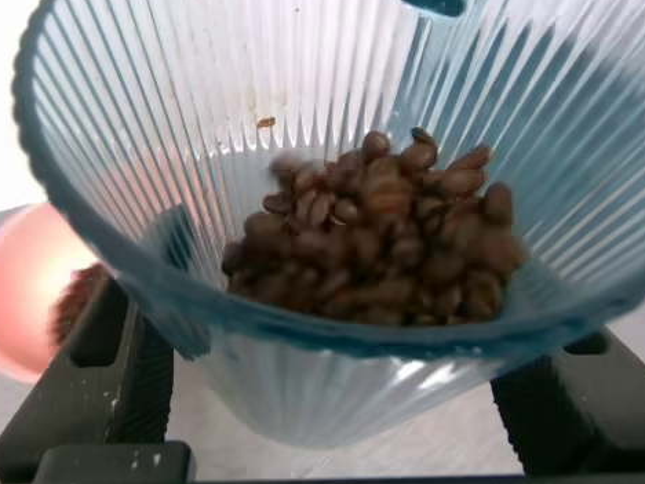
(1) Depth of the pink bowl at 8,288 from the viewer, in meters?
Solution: Along the camera's viewing axis, the pink bowl at 8,288 is 0.305 meters out.
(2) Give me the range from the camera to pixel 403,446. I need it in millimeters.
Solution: The estimated depth of pixel 403,446 from the camera is 314 millimeters.
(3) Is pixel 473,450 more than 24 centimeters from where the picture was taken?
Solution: yes
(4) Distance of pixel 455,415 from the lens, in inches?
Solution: Seen from the camera, pixel 455,415 lies at a depth of 12.8 inches.
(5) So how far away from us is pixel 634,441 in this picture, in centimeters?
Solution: Pixel 634,441 is at a depth of 7.1 centimeters.
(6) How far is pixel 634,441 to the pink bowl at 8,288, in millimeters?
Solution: Pixel 634,441 and the pink bowl at 8,288 sit about 362 millimeters from each other.
